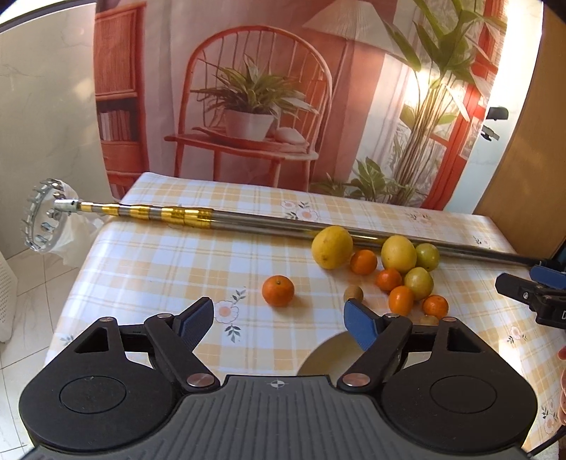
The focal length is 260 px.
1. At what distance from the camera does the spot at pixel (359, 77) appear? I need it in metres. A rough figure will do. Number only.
0.58
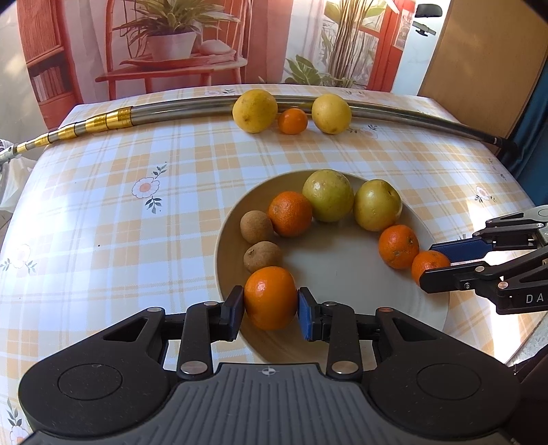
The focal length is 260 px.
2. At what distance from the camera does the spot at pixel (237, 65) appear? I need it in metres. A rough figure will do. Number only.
0.63
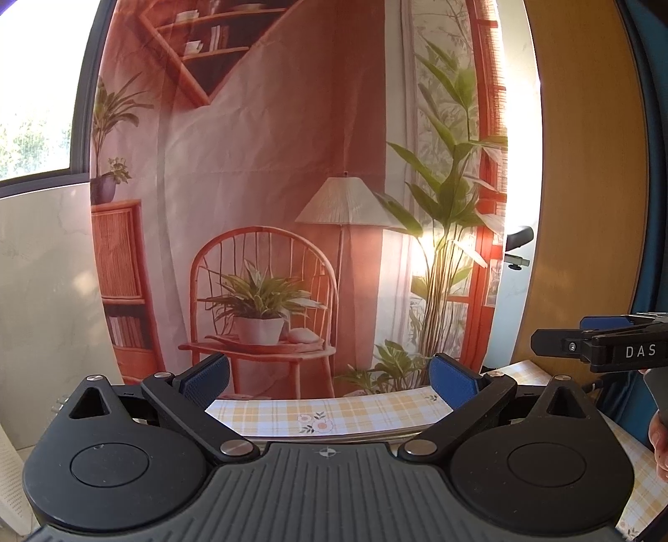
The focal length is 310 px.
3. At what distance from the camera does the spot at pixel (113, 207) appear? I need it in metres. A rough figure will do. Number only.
0.71
